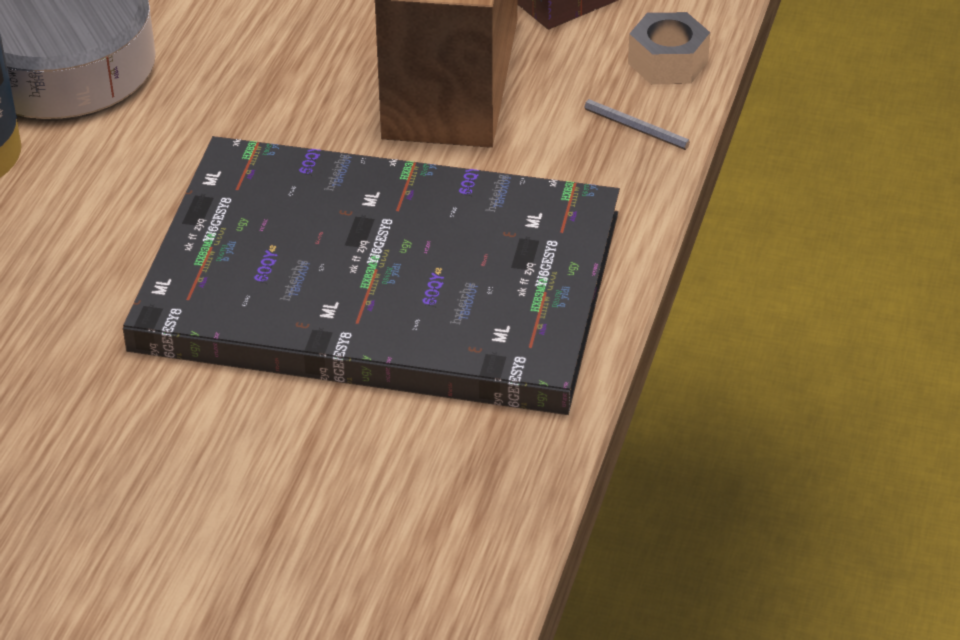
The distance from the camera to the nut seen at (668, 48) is 98.4 cm.
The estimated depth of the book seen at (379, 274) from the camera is 88.0 cm.
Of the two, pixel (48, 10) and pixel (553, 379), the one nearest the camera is pixel (553, 379).
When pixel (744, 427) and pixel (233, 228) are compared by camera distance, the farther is pixel (744, 427).
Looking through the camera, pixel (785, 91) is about 232.3 cm away.
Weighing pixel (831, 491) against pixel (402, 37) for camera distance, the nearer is pixel (402, 37).
